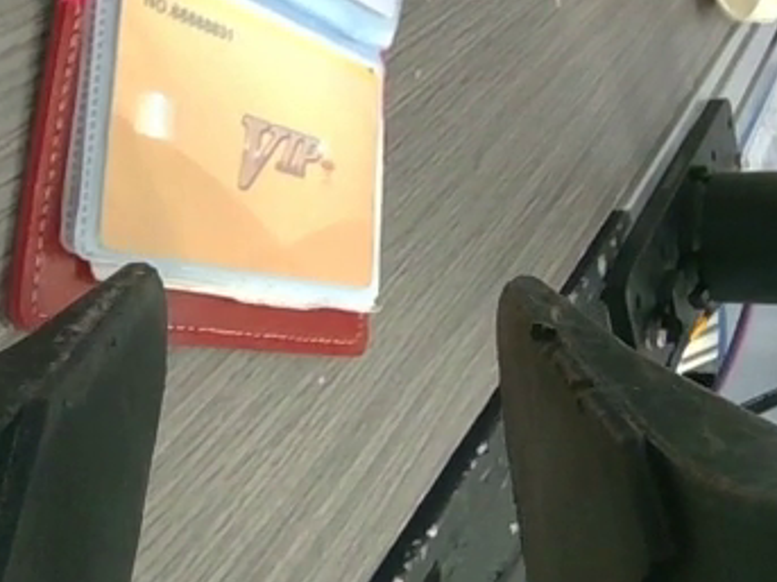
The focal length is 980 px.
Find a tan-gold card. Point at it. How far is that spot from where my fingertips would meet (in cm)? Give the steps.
Where the fingertips would meet: at (327, 291), depth ≈ 14.9 cm
Tan-gold card: at (248, 105), depth ≈ 20.3 cm
Forward = object depth - fingertip depth = 20.3 - 14.9 = 5.4 cm
Right of the fingertips ≈ -1.7 cm
Down from the fingertips ≈ -3.2 cm
Total distance = √(forward² + right² + down²) = √(5.4² + (-1.7)² + (-3.2)²) = 6.5 cm
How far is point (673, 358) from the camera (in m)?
0.44
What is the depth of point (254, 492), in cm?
21.6
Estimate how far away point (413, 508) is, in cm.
27.1
